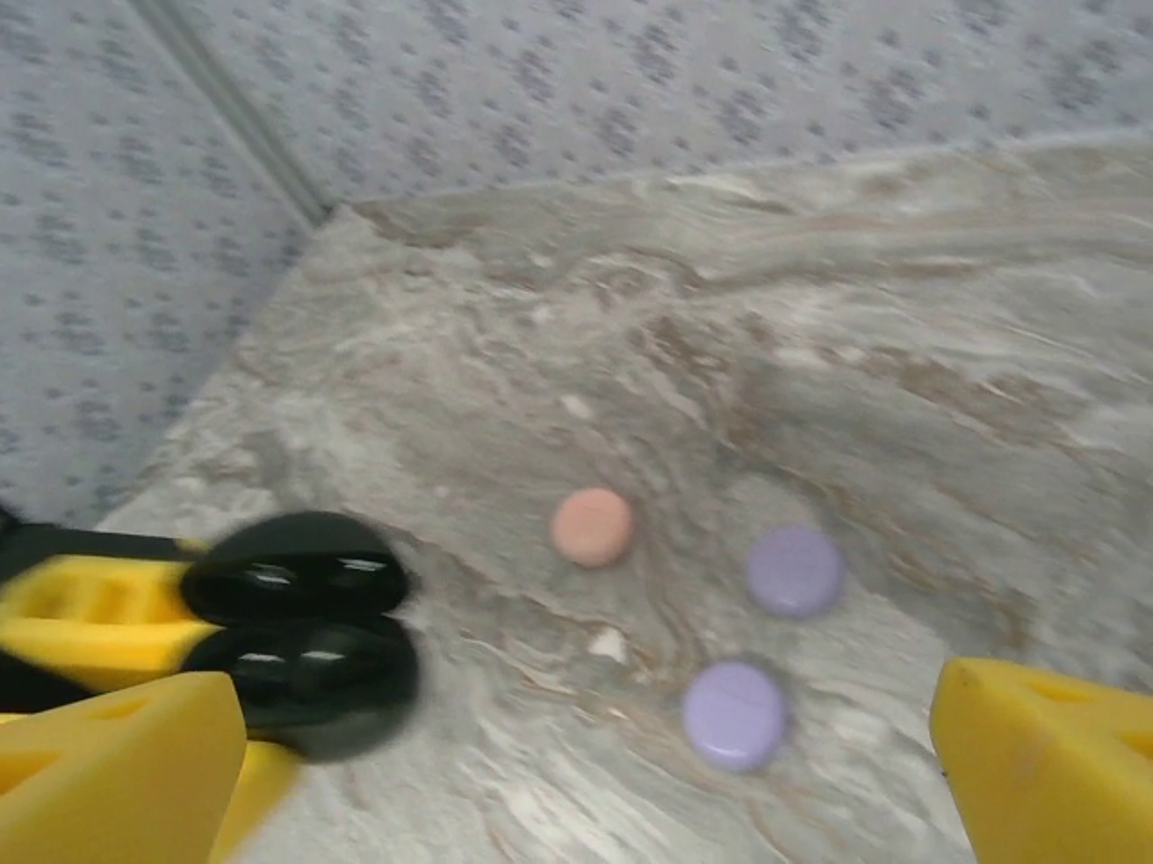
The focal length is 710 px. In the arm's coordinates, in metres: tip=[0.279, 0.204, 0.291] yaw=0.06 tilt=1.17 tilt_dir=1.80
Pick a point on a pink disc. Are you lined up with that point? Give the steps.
Pink disc: pixel (591, 526)
Where the gripper would land, going straight down: below the picture
Error right in the picture ≈ -0.091 m
Error up in the picture ≈ 0.195 m
Picture right, in the arm's axes = (cos(yaw), sin(yaw)) = (cos(0.06), sin(0.06)) = (0.998, 0.060)
Picture up, in the arm's axes = (-sin(yaw), cos(yaw)) = (-0.060, 0.998)
Move = error right * picture right + error up * picture up = -0.091 * (0.998, 0.060) + 0.195 * (-0.060, 0.998) = (-0.103, 0.189) m
New position = tip + move = (0.279, 0.204) + (-0.103, 0.189) = (0.176, 0.393) m
Length of the move = sqrt((-0.103)^2 + 0.189^2) = 0.215 m
Lined up (within 0.02 m)? 0.215 >= 0.02, so no
